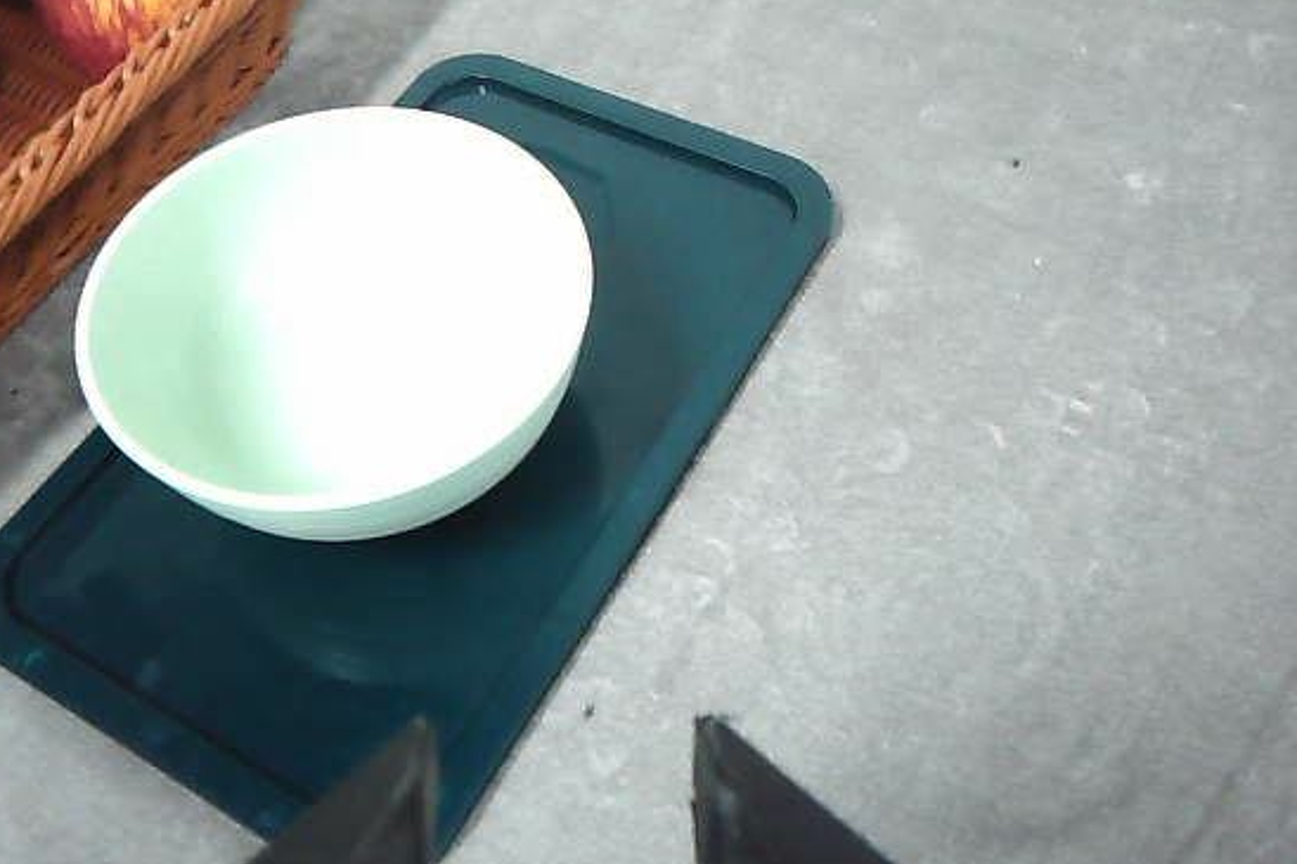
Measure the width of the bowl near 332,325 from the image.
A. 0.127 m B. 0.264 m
A. 0.127 m
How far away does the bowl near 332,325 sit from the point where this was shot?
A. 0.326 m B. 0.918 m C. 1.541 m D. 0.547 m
A. 0.326 m
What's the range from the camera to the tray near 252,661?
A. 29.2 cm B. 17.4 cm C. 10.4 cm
A. 29.2 cm
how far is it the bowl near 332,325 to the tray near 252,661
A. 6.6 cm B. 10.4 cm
B. 10.4 cm
